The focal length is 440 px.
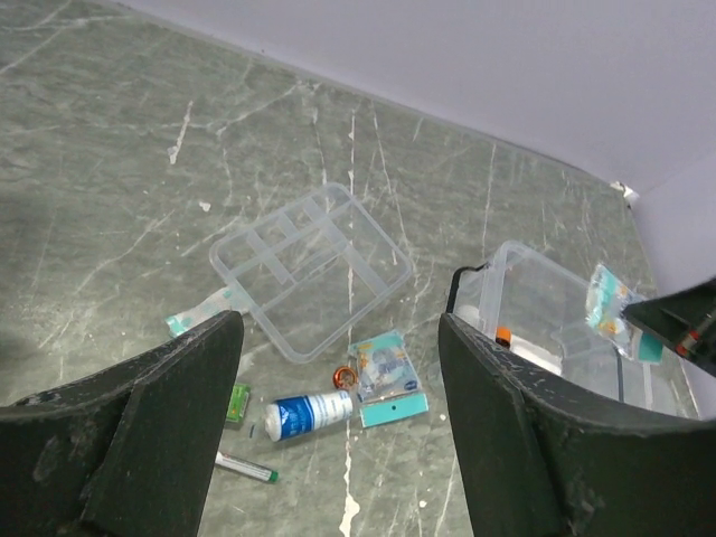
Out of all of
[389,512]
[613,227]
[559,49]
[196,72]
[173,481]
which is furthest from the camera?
[613,227]

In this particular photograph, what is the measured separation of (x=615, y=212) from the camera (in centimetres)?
84.6

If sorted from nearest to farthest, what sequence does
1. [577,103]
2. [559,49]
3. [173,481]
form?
1. [173,481]
2. [559,49]
3. [577,103]

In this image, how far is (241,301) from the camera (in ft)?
1.50

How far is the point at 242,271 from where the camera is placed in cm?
47.8

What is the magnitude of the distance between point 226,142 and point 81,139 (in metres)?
0.16

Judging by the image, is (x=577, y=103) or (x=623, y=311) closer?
(x=623, y=311)

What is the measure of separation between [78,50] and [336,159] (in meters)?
0.34

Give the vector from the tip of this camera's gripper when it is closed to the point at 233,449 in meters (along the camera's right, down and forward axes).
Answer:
(-0.115, 0.145, 0.252)

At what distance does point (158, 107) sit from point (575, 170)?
742 mm

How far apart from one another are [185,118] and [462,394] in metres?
0.53

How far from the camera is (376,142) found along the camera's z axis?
0.66 m

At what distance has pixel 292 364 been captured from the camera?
1.503 feet

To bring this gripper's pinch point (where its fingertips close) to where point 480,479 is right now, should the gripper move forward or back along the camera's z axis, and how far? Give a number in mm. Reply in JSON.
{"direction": "back", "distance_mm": 47}

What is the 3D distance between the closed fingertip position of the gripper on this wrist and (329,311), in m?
0.36

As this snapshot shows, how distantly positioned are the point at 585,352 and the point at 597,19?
0.47m

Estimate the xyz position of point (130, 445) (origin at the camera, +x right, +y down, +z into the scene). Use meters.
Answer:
(-0.041, 0.031, 0.078)

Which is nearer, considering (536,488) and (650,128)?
(536,488)

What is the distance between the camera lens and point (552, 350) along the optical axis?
615 millimetres

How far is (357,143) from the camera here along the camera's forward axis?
25.15 inches

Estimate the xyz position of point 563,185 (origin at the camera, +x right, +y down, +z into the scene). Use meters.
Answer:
(0.384, -0.160, 0.810)

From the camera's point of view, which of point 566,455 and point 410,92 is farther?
point 410,92

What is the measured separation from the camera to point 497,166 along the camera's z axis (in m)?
0.75

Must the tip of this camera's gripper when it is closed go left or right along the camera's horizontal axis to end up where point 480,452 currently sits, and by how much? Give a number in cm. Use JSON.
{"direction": "right", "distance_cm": 2.8}

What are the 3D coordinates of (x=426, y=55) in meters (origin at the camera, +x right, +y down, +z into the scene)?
(0.106, -0.327, 0.658)

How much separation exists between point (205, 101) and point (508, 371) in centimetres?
57.4

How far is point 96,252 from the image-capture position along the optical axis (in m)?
0.43
